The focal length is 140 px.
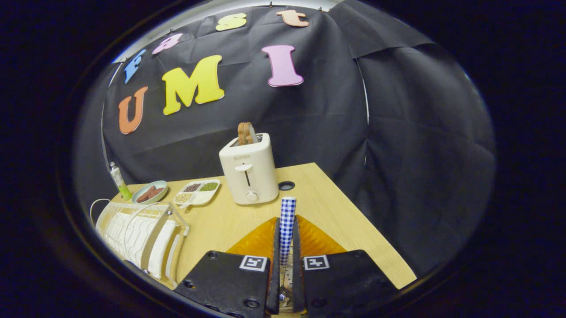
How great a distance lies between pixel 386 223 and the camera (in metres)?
0.57

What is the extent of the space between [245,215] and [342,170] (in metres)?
0.61

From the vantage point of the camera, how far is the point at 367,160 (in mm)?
735

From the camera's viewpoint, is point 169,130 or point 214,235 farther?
point 169,130

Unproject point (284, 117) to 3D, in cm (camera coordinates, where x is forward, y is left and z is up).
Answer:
(61.3, 0.9, 23.5)

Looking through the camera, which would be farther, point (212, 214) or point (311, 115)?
point (311, 115)

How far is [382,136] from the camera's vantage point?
1.923 feet

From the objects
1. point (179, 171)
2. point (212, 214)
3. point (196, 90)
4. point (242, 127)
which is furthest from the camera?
point (179, 171)

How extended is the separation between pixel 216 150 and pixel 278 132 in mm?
305

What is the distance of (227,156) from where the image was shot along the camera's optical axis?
0.952 feet

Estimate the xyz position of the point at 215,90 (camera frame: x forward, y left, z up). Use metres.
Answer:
(0.501, 0.324, 0.373)

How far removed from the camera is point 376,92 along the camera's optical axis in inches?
20.78

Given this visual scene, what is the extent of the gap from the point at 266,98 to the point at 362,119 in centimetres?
52.1

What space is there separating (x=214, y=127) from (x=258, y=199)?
17.59 inches

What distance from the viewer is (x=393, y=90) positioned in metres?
0.41

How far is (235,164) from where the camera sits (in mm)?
293

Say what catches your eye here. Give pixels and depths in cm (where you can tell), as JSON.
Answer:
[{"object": "spoon", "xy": [287, 225], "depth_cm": 10.9}, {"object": "tube", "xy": [120, 180]}, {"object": "wooden table", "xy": [336, 207], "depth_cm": 29.5}, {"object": "plate", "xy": [160, 247]}, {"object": "small bowl", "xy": [150, 192]}, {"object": "toaster", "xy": [250, 173], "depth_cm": 30.0}]

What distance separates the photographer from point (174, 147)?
54.1cm
